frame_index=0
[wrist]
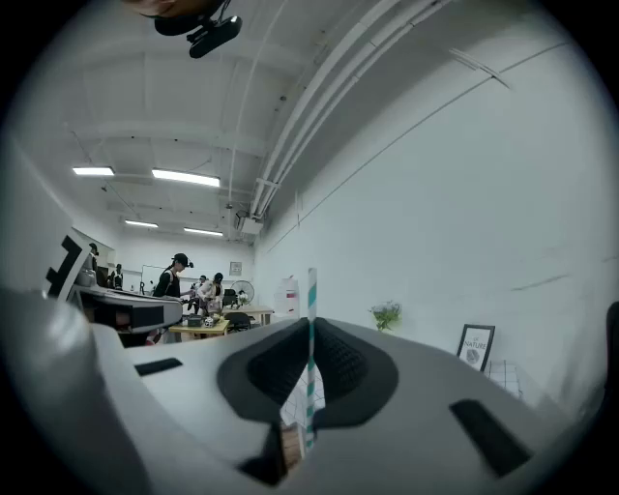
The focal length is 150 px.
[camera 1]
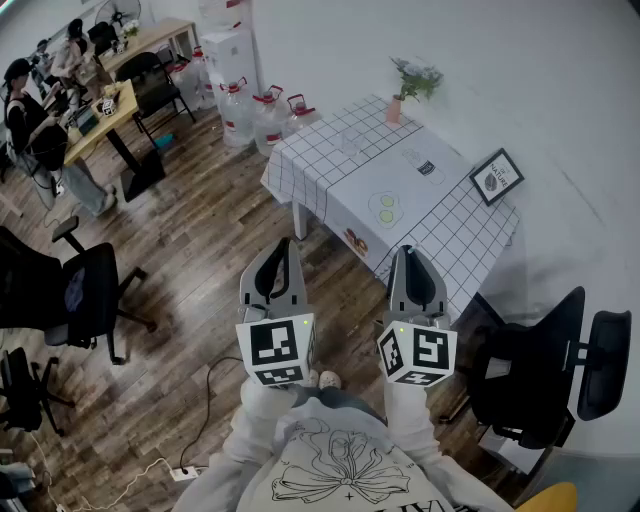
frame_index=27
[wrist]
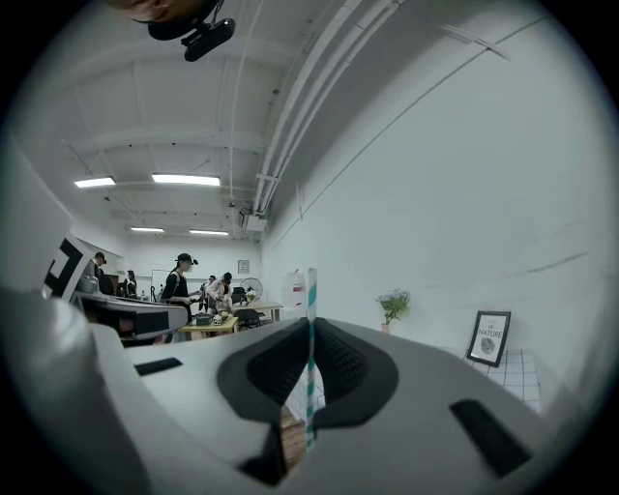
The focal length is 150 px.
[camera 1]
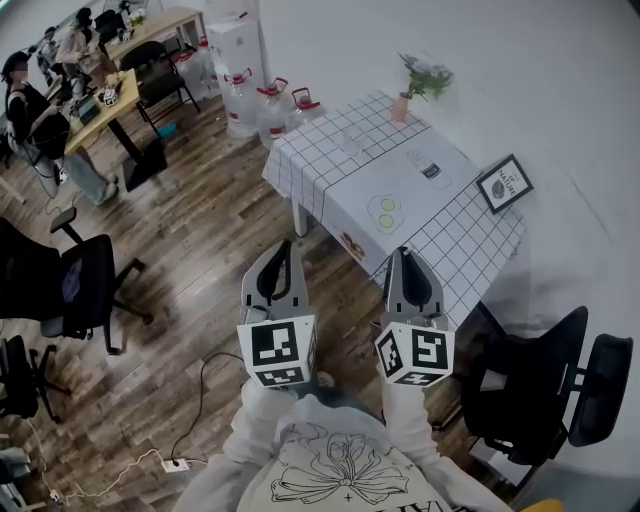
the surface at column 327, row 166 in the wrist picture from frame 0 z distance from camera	1.71 metres.
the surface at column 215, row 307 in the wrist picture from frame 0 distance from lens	2.44 metres.
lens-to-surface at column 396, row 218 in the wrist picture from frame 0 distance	0.88 metres.
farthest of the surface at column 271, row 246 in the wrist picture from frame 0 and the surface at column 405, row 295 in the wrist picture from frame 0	The surface at column 271, row 246 in the wrist picture from frame 0.
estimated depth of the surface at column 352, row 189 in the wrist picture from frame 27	1.20 metres.
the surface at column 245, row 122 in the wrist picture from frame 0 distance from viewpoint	1.93 metres.
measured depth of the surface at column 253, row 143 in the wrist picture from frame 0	2.31 metres.
